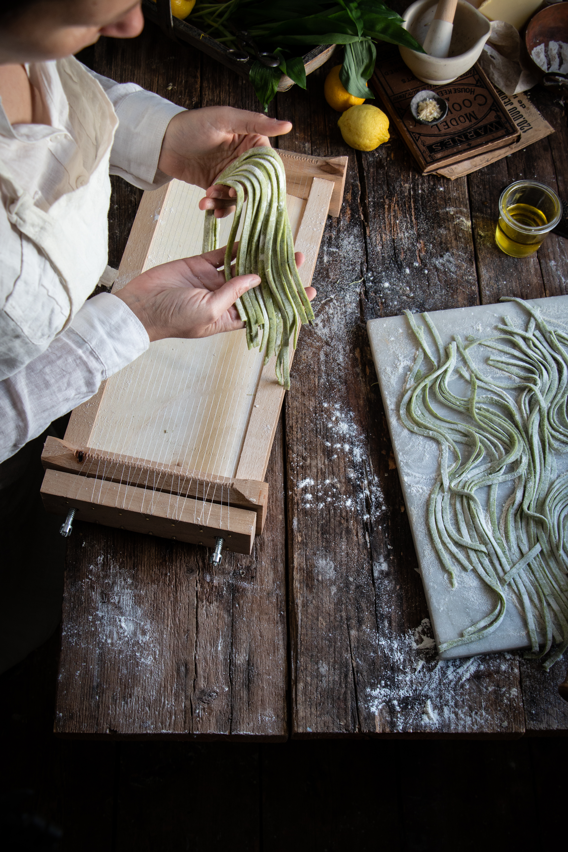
The vintage book seen at (462,118) is roughly 15 centimeters across.
Judging from the image, the pile of green pasta seen at (264,255) is about 24 centimeters long.
As the crow flies, the wooden tray seen at (185,394) to the glass jar of olive oil seen at (525,217) is 47 centimeters.
The pile of green pasta seen at (264,255) and the shirt sleeve cuff seen at (140,136) are 18 centimeters apart.
The physical width of the pile of green pasta seen at (264,255) comes out to 9 centimeters.
In reality, the glass jar of olive oil is 7 centimeters wide.
